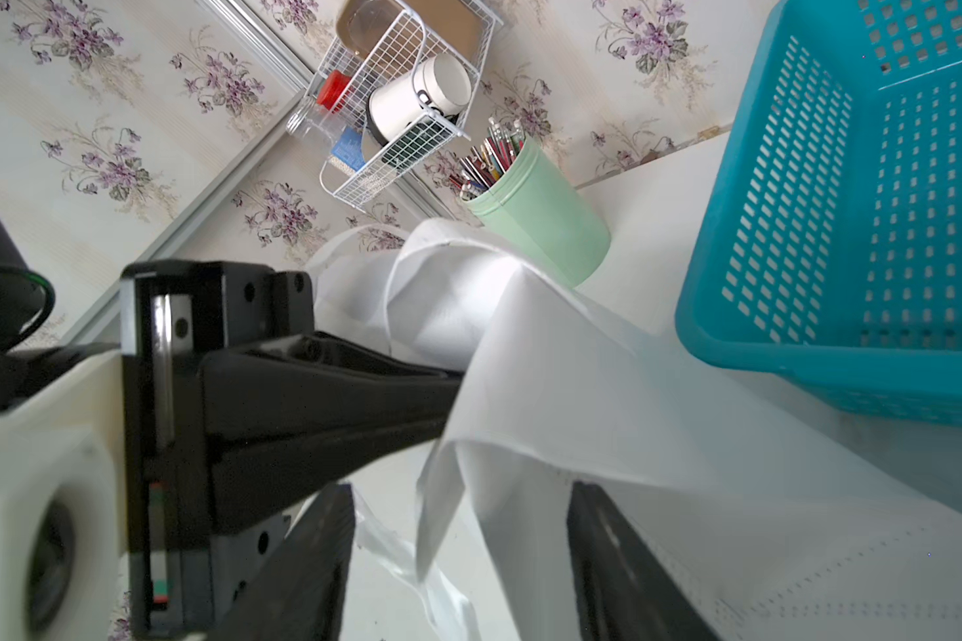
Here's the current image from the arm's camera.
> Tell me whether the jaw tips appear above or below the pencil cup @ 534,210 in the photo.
In the photo, the jaw tips are below the pencil cup @ 534,210.
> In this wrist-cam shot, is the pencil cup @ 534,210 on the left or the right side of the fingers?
Right, I think.
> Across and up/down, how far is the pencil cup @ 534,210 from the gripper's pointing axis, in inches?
It's 3.3 in right and 3.3 in down in the gripper's frame.
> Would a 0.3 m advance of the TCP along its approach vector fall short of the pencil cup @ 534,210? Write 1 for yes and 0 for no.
1
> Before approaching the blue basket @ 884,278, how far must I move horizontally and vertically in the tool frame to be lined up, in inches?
Shift 10.8 in right and 2.0 in down.
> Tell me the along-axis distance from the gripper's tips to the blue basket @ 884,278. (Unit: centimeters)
Approx. 18.7 cm.
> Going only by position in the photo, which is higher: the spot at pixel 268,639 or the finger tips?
The finger tips are higher in the photo.
